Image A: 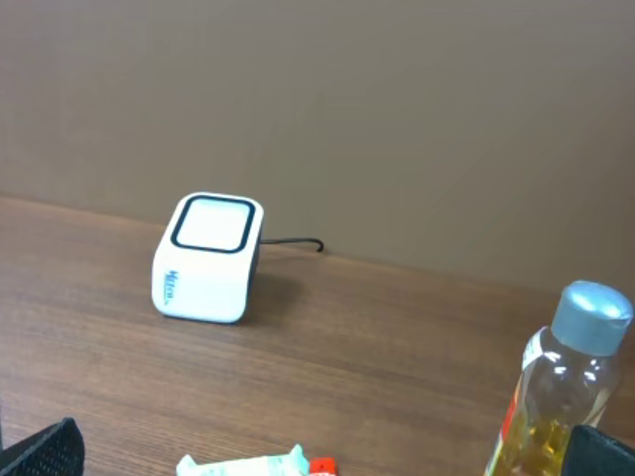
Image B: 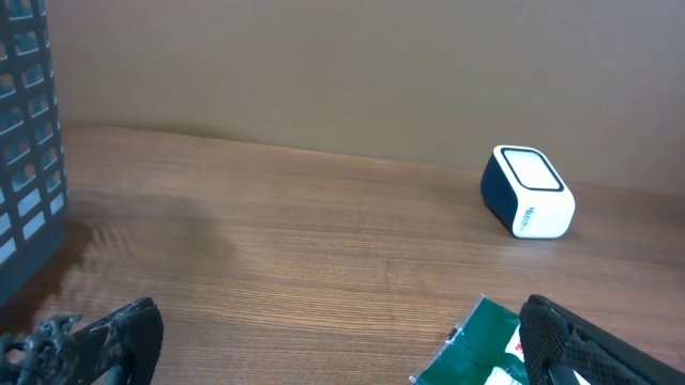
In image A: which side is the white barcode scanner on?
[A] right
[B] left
[B] left
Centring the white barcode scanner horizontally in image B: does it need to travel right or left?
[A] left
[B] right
[A] left
